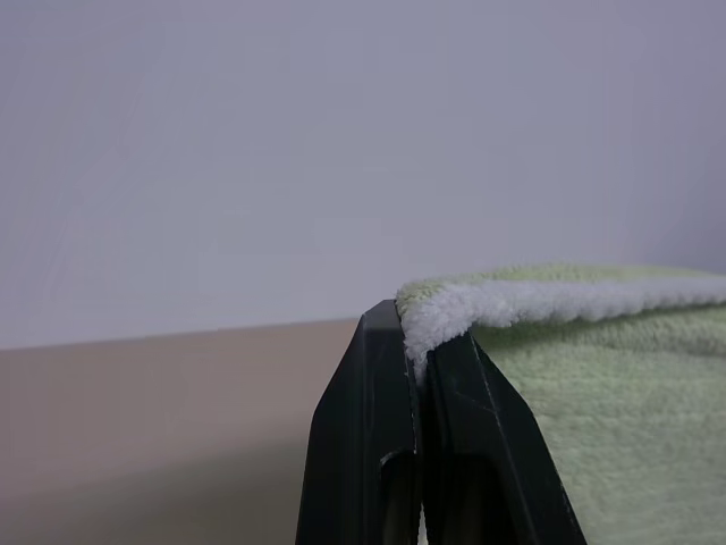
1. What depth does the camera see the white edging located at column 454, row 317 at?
around 0.075 metres
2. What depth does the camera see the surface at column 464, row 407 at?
around 0.063 metres
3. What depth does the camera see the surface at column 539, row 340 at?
around 0.094 metres
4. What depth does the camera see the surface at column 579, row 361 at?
around 0.099 metres
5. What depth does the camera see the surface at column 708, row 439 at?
around 0.105 metres
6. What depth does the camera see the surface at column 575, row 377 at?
around 0.099 metres
